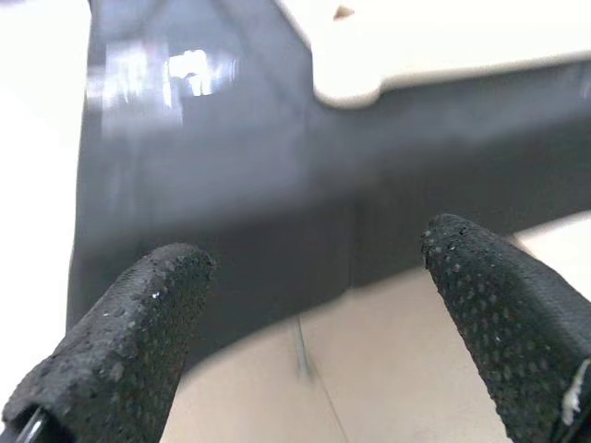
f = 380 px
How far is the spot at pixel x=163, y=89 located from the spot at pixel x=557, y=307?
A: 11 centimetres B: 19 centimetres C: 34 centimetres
C
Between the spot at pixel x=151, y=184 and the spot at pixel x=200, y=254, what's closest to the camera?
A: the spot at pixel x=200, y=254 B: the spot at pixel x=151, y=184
A
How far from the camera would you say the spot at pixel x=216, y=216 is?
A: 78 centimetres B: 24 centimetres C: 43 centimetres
B
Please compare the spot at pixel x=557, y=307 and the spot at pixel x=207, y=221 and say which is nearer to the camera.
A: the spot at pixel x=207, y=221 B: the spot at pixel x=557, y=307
B
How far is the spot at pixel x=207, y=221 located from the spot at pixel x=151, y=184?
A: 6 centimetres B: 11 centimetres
A
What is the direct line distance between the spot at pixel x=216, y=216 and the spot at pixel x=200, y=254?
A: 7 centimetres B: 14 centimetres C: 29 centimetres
B
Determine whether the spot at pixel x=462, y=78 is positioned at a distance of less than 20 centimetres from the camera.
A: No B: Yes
A
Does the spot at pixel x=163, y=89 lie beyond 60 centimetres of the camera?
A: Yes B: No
B
